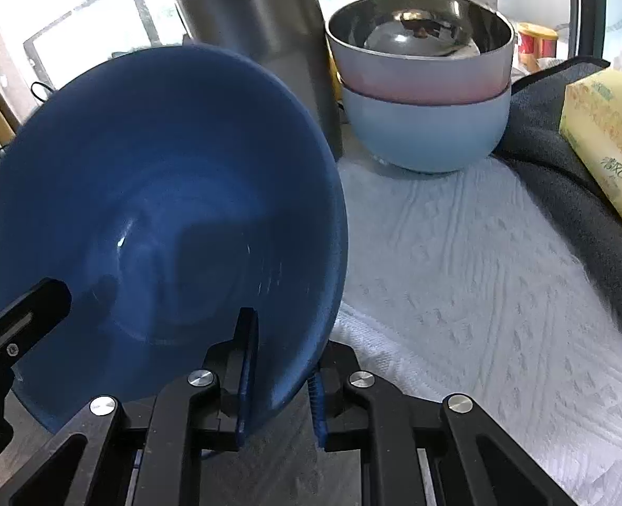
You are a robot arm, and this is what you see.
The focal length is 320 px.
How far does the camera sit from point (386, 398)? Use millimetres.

Approx. 74 millimetres

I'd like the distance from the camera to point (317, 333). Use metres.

Approx. 0.088 metres

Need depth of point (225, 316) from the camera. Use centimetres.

Approx. 15.0 centimetres

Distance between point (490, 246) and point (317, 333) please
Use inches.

Approx. 5.1 inches

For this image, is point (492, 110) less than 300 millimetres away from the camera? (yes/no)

Yes

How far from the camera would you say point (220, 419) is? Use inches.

Approx. 2.7 inches

